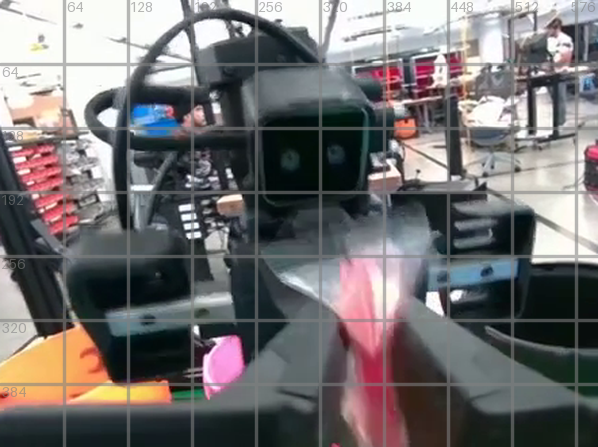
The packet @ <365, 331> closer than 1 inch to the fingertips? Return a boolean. true
